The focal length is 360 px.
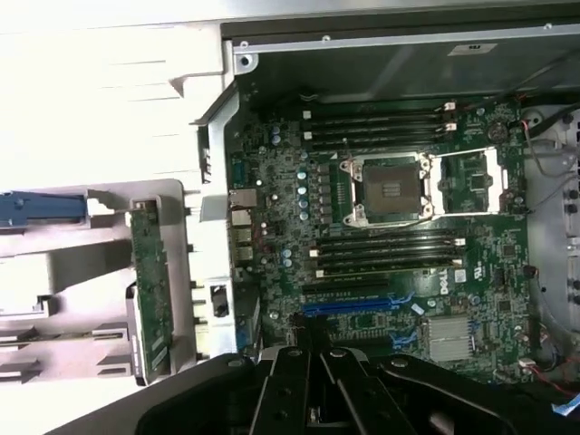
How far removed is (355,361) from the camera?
10.5 centimetres

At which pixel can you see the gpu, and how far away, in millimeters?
[150,281], 325 millimeters

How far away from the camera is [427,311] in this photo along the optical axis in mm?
372

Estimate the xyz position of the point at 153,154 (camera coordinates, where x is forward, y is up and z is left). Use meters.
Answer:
(0.382, 0.072, 0.145)

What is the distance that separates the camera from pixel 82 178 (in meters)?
0.383

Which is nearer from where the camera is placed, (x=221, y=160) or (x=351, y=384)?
(x=351, y=384)

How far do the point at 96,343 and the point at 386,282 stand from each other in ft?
1.026

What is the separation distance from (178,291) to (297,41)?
0.277 meters

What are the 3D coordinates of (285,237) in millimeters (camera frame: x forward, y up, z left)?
(369, -17, 3)

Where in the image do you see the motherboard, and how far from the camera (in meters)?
(399, 236), 0.369 meters

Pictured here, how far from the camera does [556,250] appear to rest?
1.272ft

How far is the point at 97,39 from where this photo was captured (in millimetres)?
379

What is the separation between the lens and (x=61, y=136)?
38.2 cm

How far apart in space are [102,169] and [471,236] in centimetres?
39.8

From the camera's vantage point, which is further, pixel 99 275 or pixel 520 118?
pixel 520 118

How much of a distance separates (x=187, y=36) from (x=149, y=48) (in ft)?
0.649

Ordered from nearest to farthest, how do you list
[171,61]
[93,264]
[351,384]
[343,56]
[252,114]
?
[351,384]
[171,61]
[343,56]
[93,264]
[252,114]

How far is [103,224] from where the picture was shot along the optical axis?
363 millimetres

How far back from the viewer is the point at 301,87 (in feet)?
1.049
